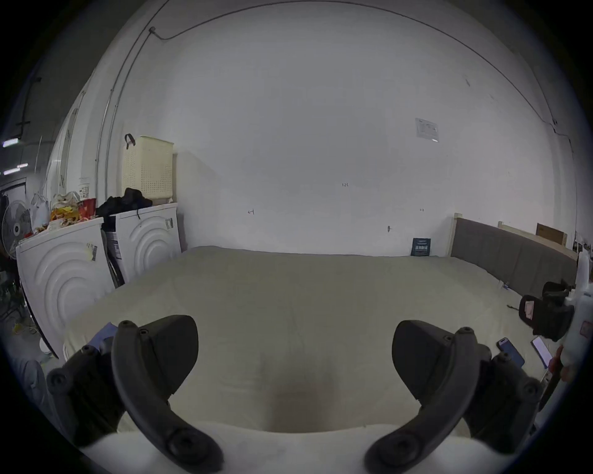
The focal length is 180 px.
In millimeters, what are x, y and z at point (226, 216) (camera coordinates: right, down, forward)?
(-523, -158, 1227)

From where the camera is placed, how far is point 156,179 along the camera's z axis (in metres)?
0.936

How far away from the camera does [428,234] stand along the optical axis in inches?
43.06

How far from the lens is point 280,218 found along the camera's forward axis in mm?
1187

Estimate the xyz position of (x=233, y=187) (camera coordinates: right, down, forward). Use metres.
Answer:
(-0.457, -0.364, 1.172)

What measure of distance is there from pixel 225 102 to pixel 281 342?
5.086ft

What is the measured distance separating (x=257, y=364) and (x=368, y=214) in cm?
107.6

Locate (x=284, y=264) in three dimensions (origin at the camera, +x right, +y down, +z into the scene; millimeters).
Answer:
(-67, 146, 955)

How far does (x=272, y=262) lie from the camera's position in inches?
38.35

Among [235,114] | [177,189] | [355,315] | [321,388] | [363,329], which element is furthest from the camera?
[177,189]

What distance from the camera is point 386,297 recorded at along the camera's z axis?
0.613m

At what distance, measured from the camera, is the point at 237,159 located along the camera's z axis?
1.122 m

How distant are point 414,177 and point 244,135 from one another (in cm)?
124.6

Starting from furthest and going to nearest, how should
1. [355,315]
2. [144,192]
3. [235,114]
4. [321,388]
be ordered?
1. [235,114]
2. [144,192]
3. [355,315]
4. [321,388]

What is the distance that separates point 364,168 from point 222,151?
1015 millimetres

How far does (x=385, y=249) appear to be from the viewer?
3.800ft

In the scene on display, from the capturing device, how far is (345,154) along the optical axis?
41.15 inches

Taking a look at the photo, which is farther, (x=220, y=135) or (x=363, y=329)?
(x=220, y=135)

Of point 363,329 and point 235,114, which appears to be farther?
point 235,114

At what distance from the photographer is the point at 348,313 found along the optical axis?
537 mm

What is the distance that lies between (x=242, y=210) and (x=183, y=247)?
0.688m

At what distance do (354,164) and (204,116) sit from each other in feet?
3.996

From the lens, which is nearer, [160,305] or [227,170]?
[160,305]
